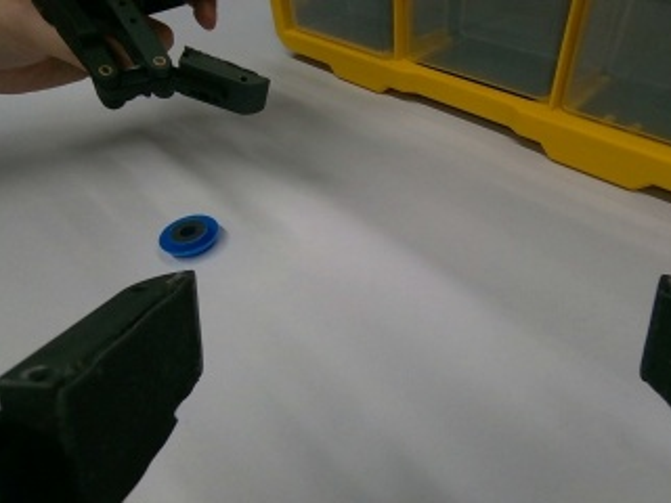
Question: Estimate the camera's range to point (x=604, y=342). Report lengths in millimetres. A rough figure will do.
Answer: 169

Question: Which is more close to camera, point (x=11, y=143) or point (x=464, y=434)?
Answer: point (x=464, y=434)

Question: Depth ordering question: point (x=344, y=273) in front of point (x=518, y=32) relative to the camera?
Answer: Yes.

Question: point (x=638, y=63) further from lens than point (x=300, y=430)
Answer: Yes.

